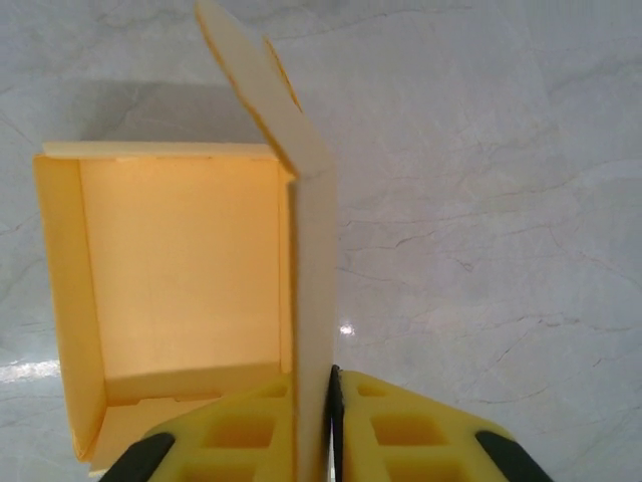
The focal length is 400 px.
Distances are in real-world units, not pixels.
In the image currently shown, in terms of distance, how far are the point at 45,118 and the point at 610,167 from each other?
341mm

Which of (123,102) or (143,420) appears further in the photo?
(143,420)

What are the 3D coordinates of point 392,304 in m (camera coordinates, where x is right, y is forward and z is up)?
(0.049, 0.252, -0.040)

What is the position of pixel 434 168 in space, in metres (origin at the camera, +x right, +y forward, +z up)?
(0.071, 0.237, 0.045)

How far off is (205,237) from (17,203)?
0.089 meters

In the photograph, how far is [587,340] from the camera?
30.2 cm

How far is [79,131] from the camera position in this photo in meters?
0.188

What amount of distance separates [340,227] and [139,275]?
114 millimetres

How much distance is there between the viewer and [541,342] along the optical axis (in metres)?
0.291

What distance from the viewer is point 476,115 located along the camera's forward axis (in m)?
0.236

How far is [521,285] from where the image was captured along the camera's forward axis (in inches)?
10.78

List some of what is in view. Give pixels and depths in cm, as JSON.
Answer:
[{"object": "paper box", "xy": [181, 271], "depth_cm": 21.5}]

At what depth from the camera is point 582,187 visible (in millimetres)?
267

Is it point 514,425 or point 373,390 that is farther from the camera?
point 514,425

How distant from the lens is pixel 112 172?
7.68 inches

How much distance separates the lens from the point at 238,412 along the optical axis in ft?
0.229

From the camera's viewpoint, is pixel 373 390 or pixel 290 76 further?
pixel 290 76

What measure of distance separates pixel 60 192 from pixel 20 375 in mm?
107
